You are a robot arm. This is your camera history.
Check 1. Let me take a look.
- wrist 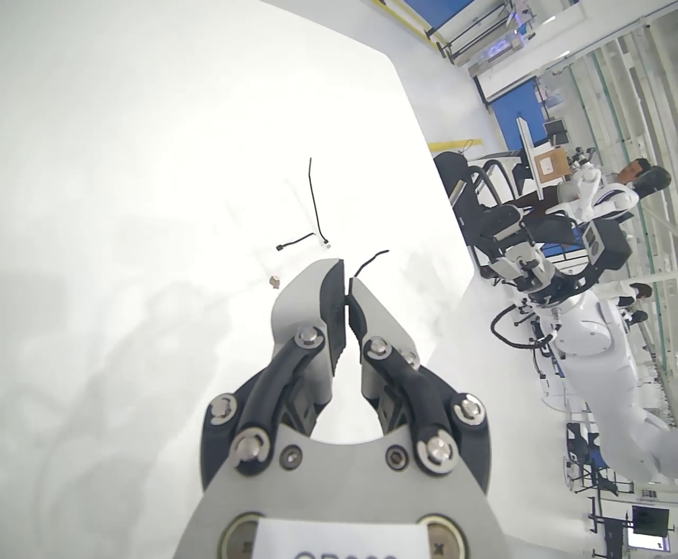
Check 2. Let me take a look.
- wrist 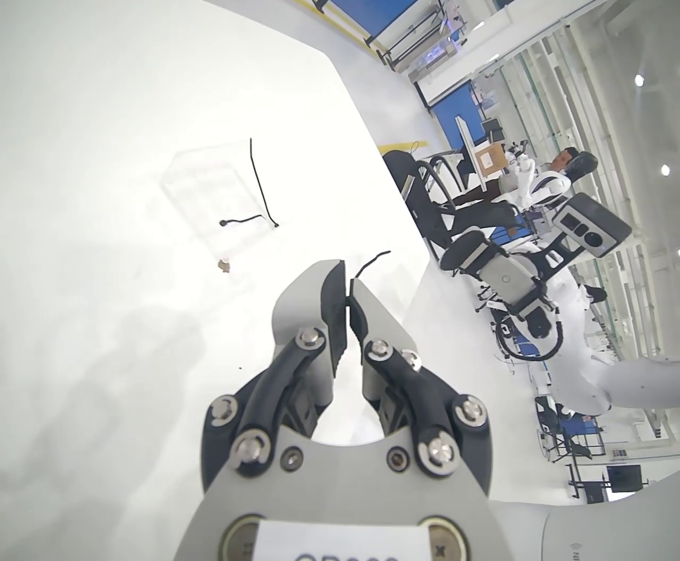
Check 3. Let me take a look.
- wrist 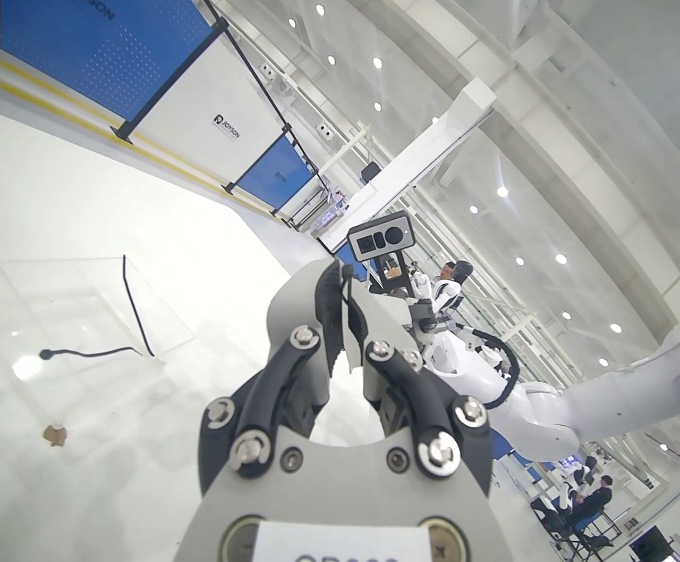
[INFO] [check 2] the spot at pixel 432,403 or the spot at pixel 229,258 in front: the spot at pixel 432,403
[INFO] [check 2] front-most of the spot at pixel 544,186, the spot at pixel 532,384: the spot at pixel 544,186
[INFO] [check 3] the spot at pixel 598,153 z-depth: 119 in
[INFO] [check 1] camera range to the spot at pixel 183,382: 7 in
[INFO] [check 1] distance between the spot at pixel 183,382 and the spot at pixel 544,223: 60 in
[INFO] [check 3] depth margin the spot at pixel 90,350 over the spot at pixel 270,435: 4 in
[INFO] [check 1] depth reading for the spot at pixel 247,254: 10 in
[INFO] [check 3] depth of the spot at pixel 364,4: 152 in
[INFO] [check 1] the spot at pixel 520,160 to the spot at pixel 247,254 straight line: 100 in
